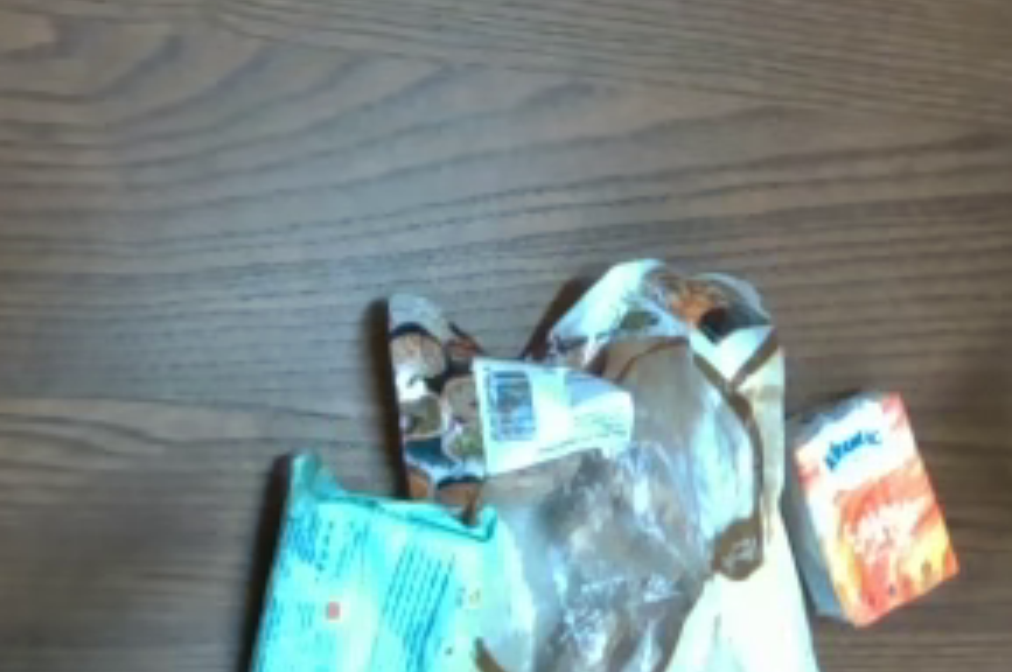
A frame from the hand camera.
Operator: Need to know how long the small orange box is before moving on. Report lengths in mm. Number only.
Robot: 76
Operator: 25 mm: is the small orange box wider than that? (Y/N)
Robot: Y
